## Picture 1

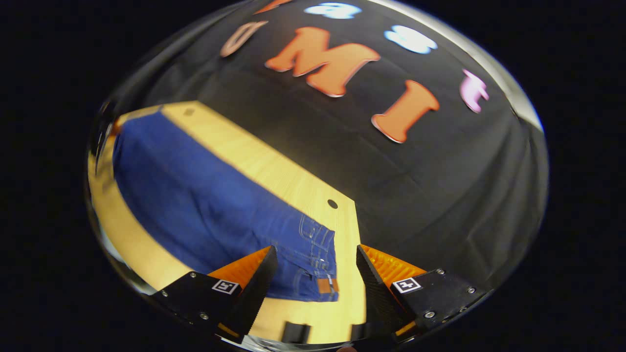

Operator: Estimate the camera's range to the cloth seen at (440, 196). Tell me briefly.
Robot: That's 607mm.
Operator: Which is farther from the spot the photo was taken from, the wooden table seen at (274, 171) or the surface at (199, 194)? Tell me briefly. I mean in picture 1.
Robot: The wooden table seen at (274, 171) is the farther one.
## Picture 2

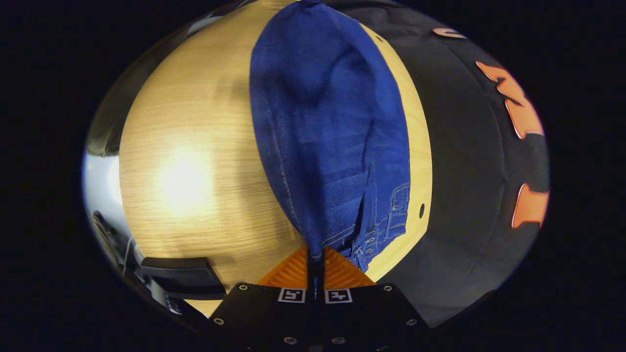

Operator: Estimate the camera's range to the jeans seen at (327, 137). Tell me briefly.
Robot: About 155mm.
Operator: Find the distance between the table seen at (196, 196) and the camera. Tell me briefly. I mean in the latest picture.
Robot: Looks like 95mm.
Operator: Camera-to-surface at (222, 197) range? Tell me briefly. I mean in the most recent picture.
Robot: Close to 108mm.
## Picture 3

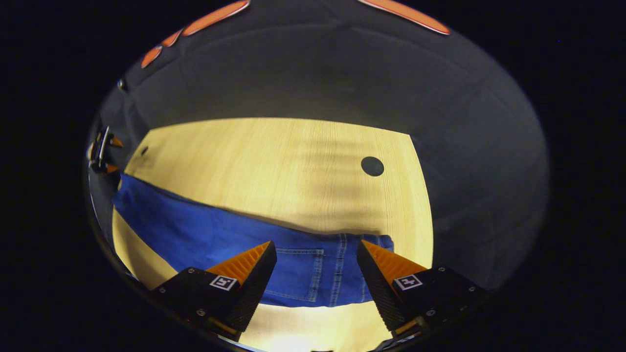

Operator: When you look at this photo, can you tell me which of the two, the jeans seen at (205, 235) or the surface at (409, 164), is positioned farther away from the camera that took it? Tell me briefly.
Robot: The surface at (409, 164), it's more distant.
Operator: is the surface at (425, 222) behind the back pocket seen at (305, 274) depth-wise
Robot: yep
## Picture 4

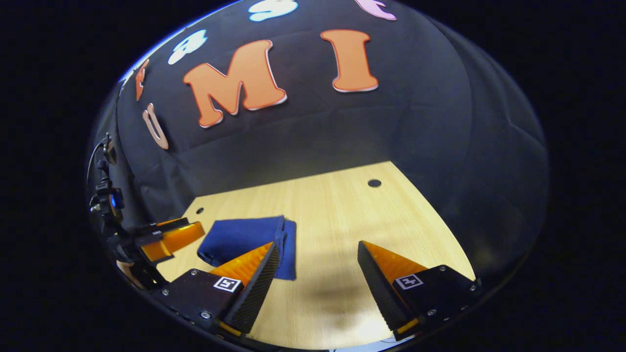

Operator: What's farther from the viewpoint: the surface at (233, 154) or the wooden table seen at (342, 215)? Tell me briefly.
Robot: The farther one is the surface at (233, 154).
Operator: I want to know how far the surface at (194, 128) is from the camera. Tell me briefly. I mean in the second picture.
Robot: About 91mm.
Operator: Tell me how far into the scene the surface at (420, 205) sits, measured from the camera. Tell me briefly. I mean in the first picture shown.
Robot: 659mm, roughly.
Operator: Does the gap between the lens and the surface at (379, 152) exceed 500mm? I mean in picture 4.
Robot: yep
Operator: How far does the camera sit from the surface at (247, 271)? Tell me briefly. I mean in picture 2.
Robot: I'd estimate 116mm.
